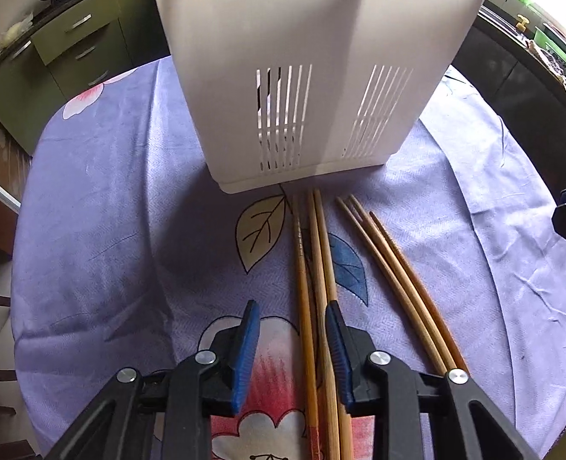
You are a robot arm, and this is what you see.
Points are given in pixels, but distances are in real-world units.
Pixel 283,141 and pixel 490,180 are 0.210 metres apart.
The camera is separated from pixel 282,326 by 0.143 metres.
The depth at pixel 283,141 is 0.136 metres.
